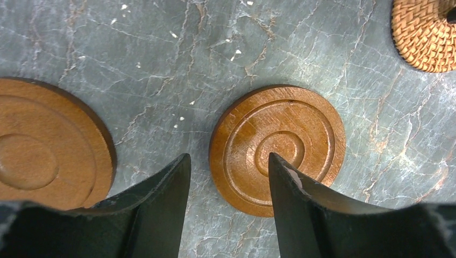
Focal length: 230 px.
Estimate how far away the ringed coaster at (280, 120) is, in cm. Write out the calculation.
Physical size ≈ 10.6 cm
Edge pixels: (214, 179), (337, 113)
Size in the image = √((337 − 214)² + (179 − 113)²) = 140 px
Depth = focal length × physical size ÷ size in the image = 230 × 10.6 ÷ 140 = 17.4 cm
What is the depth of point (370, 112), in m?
0.19
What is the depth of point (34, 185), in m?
0.16
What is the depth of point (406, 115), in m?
0.20
